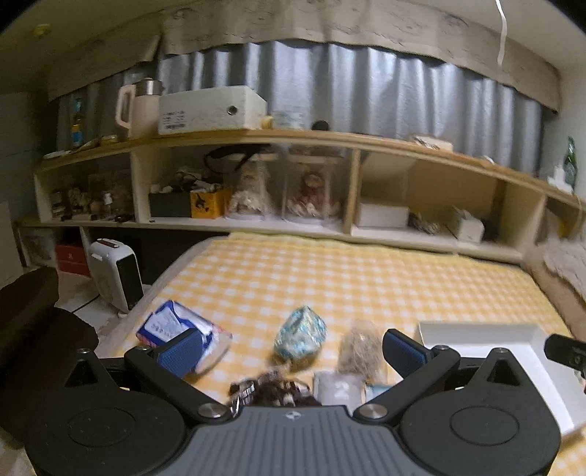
Operator: Give the depth of point (x=95, y=189) relative to the camera. Measure in cm. Tell me briefly.
Robot: Depth: 103.2 centimeters.
Operator: Do you have the yellow checked bedcover in sight?
Robot: yep
Operator: distance from camera to point (x=506, y=225), in cm? Tell me briefly.
Robot: That's 84.3 centimeters.
